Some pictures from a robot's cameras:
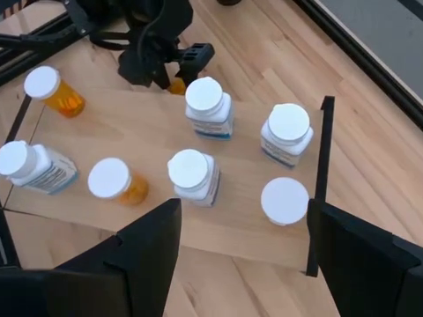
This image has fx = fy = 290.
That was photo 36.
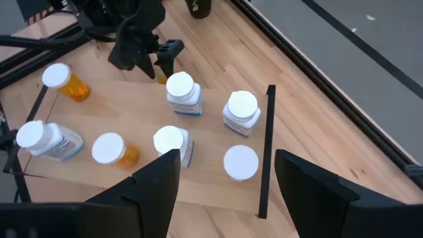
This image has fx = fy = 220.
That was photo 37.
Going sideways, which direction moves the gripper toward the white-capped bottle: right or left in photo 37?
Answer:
left
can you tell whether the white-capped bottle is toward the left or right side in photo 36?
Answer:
right
